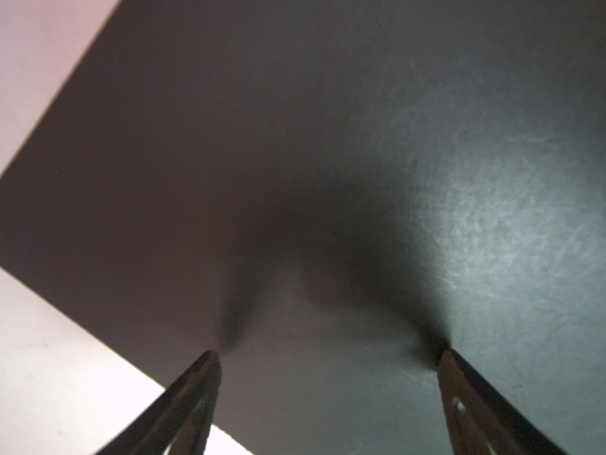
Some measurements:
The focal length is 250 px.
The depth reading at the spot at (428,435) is 4.4 inches.
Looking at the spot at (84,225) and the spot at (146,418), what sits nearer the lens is the spot at (146,418).
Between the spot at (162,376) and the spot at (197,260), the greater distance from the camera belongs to the spot at (162,376).
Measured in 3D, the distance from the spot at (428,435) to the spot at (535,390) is 1.9 inches.
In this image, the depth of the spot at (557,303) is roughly 3.1 inches.
